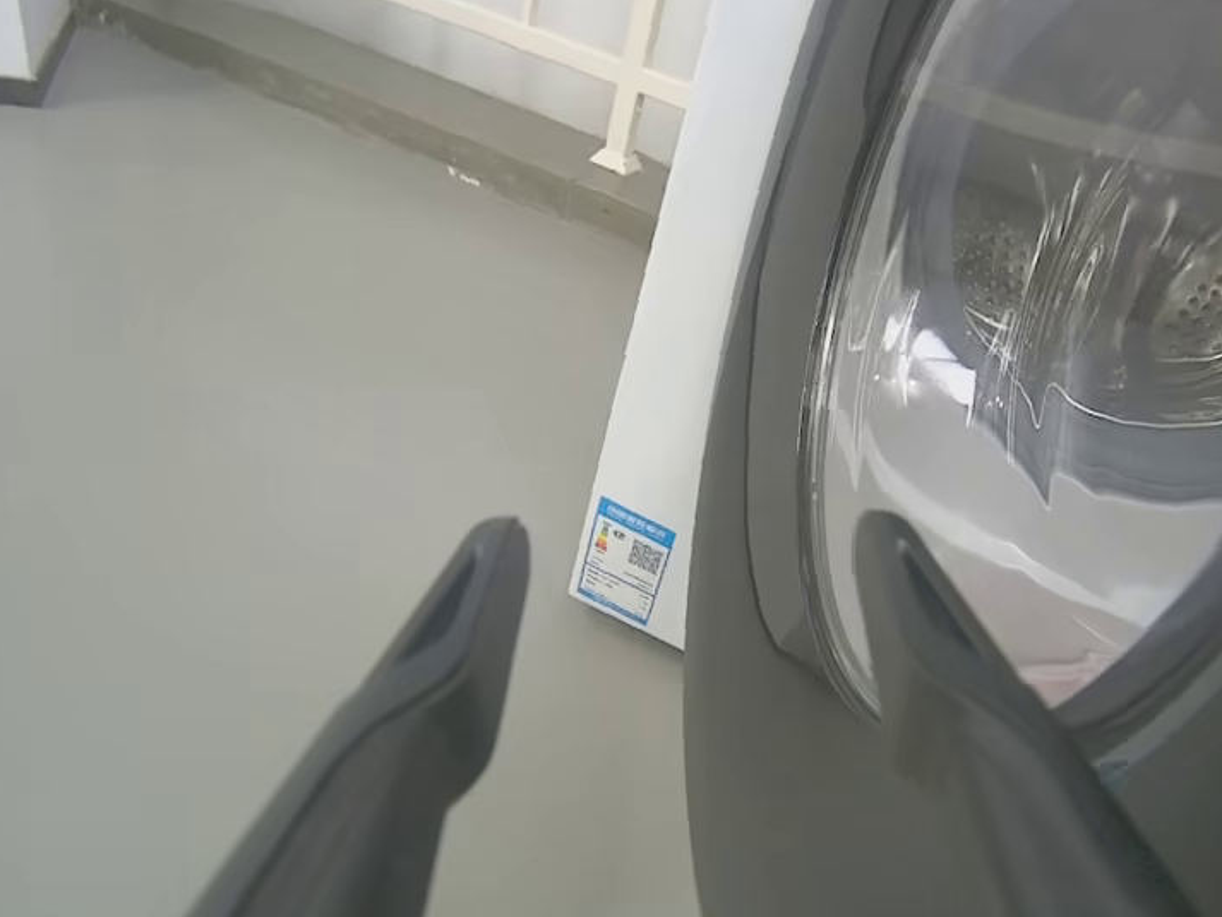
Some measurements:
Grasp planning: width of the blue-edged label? Roughly 7.2 centimetres
